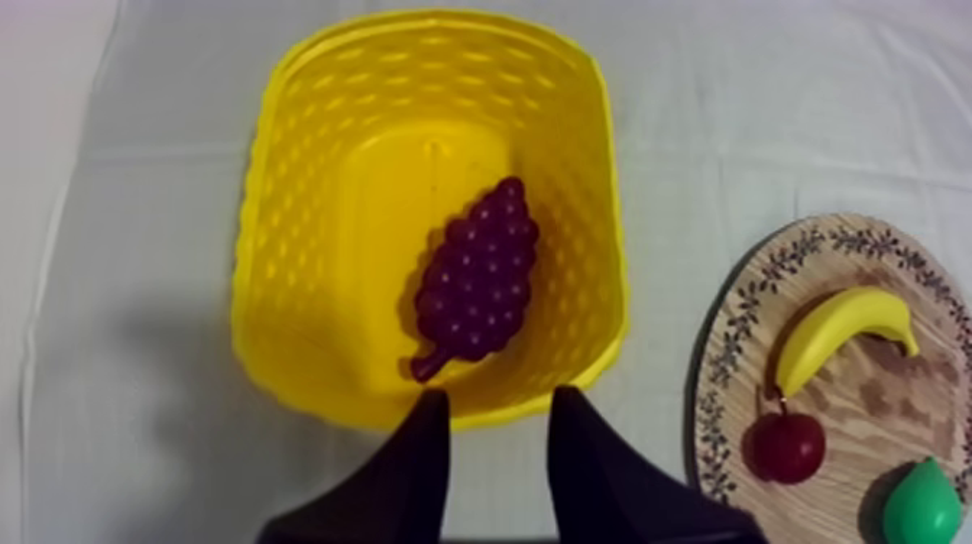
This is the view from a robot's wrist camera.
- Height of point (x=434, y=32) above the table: 9.6 cm
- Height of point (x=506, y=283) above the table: 4.0 cm
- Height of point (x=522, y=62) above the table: 7.8 cm
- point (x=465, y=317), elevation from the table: 3.7 cm
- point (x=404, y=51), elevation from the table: 8.1 cm
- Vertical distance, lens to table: 36.7 cm
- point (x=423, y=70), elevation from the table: 6.1 cm
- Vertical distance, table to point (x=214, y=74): 0.0 cm
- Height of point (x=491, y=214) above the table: 4.3 cm
